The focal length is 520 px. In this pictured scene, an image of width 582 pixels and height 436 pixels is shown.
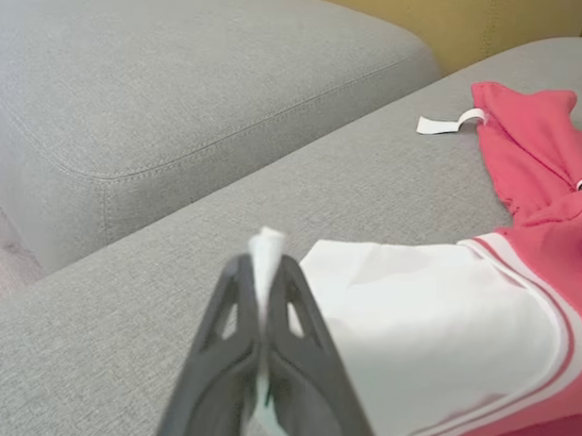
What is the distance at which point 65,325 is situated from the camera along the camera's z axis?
292 millimetres

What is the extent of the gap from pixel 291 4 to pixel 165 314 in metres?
0.63

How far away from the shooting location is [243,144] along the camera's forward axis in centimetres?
55.0

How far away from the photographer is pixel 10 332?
0.30 meters

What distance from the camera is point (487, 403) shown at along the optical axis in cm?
13.7

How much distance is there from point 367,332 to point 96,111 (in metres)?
0.50

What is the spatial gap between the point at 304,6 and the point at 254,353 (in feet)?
2.56

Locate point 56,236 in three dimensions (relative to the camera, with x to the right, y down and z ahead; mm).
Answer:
(-244, 19, 525)

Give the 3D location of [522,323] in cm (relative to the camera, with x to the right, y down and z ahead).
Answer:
(6.1, 2.8, 13.9)

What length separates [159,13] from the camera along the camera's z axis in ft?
2.43

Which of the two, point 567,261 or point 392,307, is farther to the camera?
point 567,261

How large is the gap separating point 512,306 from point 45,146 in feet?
1.72

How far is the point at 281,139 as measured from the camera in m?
0.58

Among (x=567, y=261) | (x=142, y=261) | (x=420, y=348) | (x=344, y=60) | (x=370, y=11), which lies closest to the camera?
(x=420, y=348)

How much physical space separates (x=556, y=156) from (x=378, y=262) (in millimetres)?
269

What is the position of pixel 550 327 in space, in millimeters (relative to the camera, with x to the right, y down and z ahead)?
(70, 29, 142)

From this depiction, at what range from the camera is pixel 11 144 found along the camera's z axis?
58.7cm

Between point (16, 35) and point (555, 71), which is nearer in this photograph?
point (555, 71)

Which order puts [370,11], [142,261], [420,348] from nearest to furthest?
[420,348] → [142,261] → [370,11]

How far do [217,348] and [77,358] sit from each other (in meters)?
0.23

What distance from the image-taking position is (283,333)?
81 mm

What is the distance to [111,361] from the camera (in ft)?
0.87

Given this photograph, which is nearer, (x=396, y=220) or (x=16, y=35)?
(x=396, y=220)
